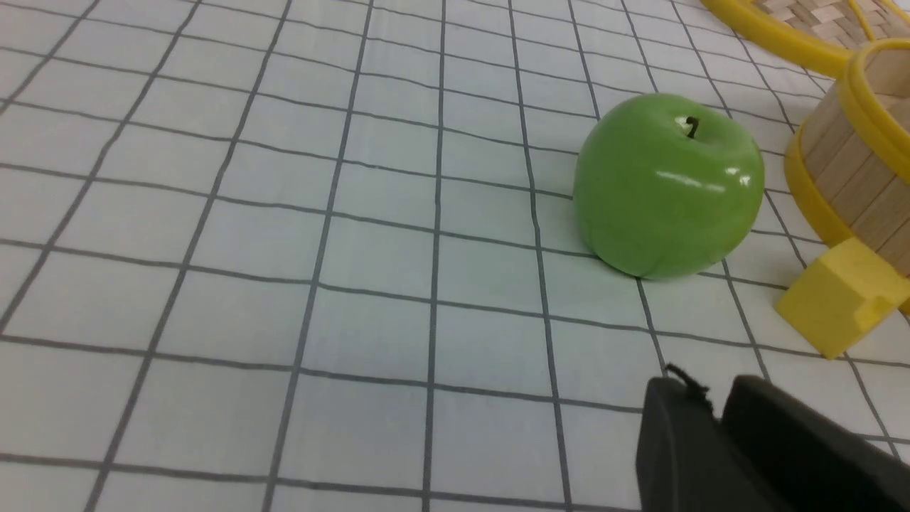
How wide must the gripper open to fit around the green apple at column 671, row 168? About 7.7 cm.
